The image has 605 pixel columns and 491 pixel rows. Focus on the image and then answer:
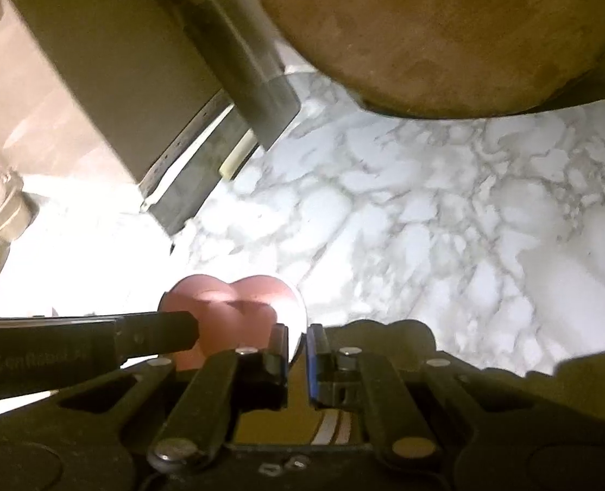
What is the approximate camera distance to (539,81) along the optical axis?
13.54 inches

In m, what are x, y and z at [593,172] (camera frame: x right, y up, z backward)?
(0.283, 0.070, -0.314)

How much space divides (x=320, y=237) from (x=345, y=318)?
90 mm

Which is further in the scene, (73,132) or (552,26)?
(73,132)

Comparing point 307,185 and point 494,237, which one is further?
point 307,185

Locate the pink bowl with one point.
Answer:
(240, 308)

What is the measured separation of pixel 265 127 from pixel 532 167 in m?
0.308

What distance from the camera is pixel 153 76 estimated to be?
37.9 cm

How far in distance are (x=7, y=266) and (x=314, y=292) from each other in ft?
1.791

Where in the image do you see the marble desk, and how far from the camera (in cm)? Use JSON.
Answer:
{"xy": [441, 216], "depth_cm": 34.4}

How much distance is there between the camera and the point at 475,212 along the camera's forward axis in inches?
13.19

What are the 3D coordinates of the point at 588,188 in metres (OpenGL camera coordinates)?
(0.268, 0.052, -0.307)

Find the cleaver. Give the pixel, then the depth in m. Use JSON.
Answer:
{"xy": [224, 43], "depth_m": 0.409}

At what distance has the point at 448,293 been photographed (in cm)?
29.9

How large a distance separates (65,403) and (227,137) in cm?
44.3

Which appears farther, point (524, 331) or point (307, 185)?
point (307, 185)

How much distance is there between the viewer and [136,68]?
14.04 inches

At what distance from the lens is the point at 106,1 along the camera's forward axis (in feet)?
0.991

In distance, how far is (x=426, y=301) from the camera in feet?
0.988

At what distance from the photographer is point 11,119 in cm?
40.6
